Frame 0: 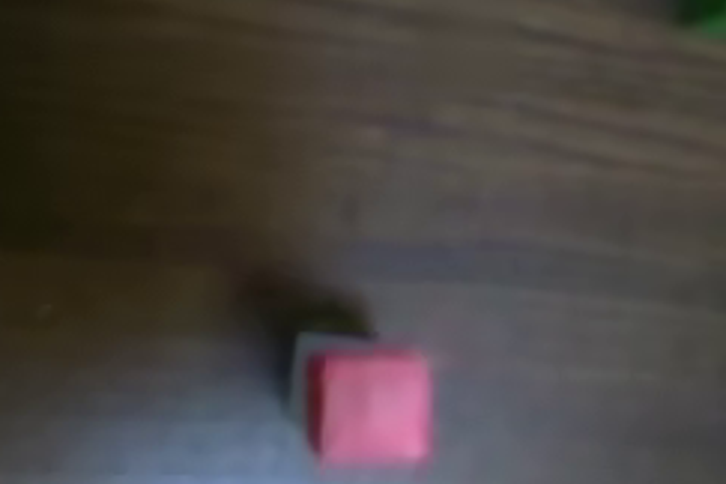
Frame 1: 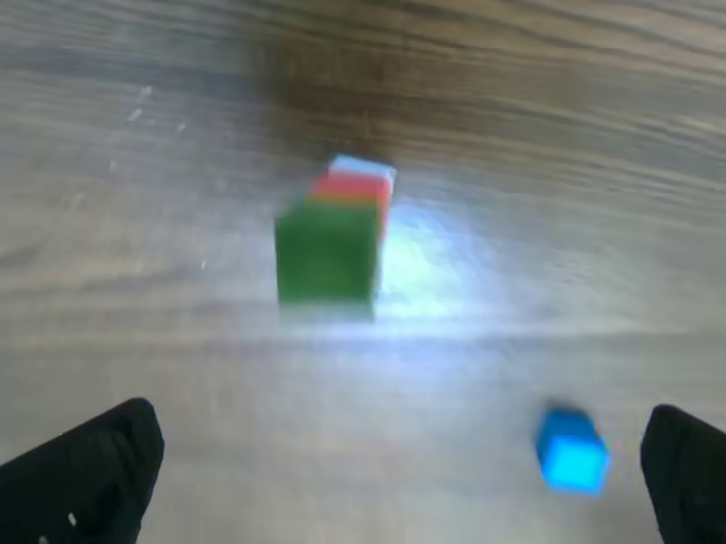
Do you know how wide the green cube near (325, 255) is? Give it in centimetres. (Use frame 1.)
2.7
